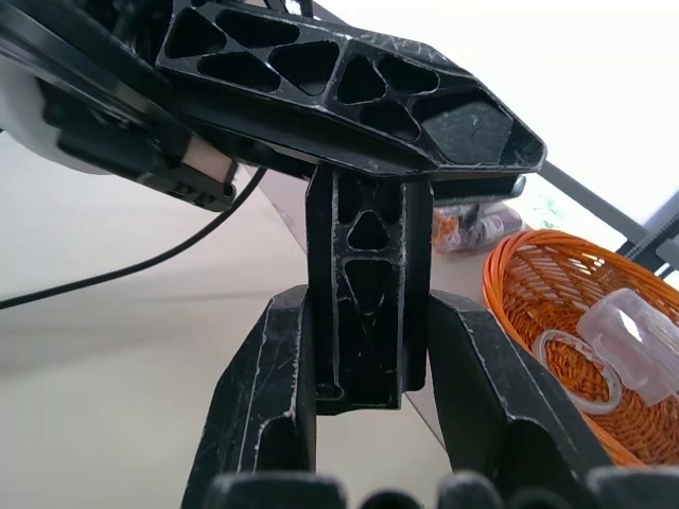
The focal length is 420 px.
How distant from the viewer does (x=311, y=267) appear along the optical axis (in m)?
0.088

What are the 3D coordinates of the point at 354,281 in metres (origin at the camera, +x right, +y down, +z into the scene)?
(0.004, 0.006, 0.089)

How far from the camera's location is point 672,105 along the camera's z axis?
0.607 meters

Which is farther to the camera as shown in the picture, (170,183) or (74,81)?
(170,183)

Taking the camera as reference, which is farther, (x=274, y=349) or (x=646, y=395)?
(x=646, y=395)

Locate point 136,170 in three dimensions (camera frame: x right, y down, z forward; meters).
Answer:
(-0.046, -0.019, 0.094)

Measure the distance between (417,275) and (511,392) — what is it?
0.033 metres

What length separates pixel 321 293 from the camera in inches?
3.51

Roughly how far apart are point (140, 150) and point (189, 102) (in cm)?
2.0

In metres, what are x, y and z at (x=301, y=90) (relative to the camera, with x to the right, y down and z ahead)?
(-0.007, -0.030, 0.076)

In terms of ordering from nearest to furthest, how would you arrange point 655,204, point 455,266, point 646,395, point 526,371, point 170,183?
point 526,371, point 170,183, point 646,395, point 455,266, point 655,204

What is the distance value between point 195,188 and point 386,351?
0.063 metres

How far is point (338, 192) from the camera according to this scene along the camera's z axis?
83mm

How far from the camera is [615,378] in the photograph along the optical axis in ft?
1.232

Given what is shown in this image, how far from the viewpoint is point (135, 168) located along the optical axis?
0.307ft

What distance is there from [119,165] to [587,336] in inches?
17.02

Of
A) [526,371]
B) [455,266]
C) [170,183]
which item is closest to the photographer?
[526,371]

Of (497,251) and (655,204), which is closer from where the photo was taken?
(497,251)

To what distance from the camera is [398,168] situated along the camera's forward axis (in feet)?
0.261

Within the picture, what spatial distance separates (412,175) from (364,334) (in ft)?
0.116

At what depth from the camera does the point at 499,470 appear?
6.3cm

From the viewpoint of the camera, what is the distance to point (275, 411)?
5.8 cm

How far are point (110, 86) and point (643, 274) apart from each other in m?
0.535
